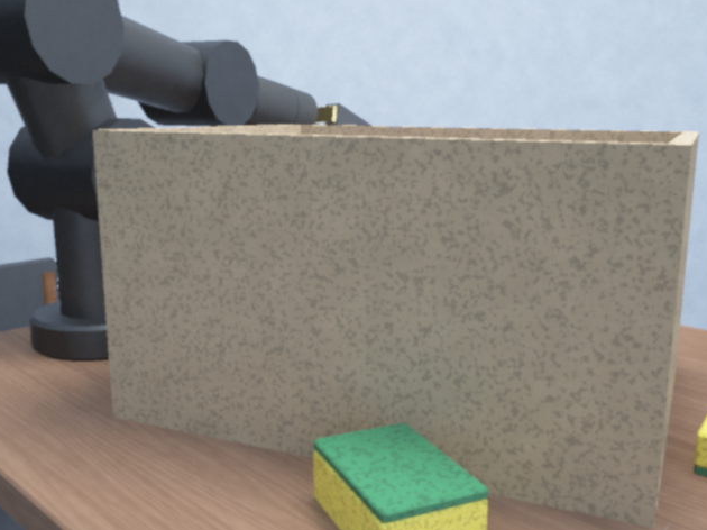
Prompt: Pixel <502, 510> and pixel <44, 344>: which is further from the camera?
(1) pixel <502, 510> (2) pixel <44, 344>
Response: (2) pixel <44, 344>

Prompt: Which one is farther, camera-wise: pixel <144, 348> or the sponge seen at <400, 500>?
(1) pixel <144, 348> (2) the sponge seen at <400, 500>
Response: (1) pixel <144, 348>

Prompt: Tell me the distance between the camera and pixel <180, 29>.
(1) 1424 millimeters (2) 5517 millimeters (3) 2802 millimeters (4) 723 millimeters
Response: (3) 2802 millimeters

Prompt: Quick one: depth of pixel <478, 259>?
(1) 219 millimeters (2) 453 millimeters
Response: (2) 453 millimeters

